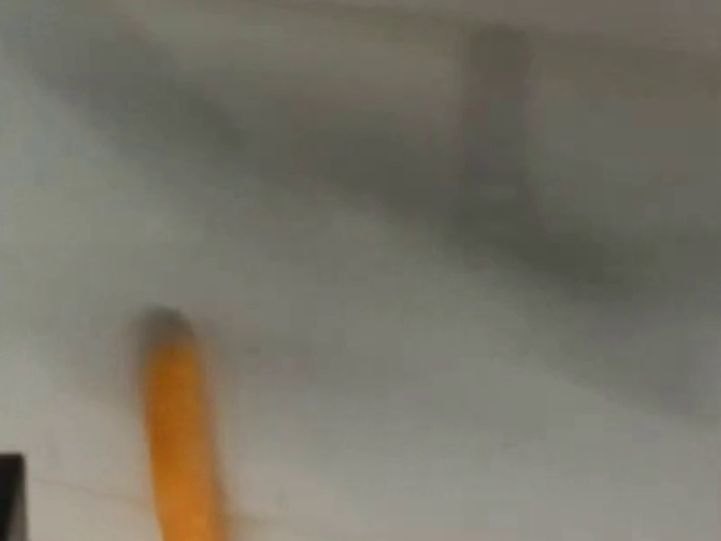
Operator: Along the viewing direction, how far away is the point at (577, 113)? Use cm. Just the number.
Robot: 18.1
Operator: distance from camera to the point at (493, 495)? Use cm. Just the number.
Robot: 20.8
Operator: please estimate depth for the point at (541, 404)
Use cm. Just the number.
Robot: 20.0
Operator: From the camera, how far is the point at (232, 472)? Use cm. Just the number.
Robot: 20.4
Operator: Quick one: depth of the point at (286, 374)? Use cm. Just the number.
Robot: 19.7
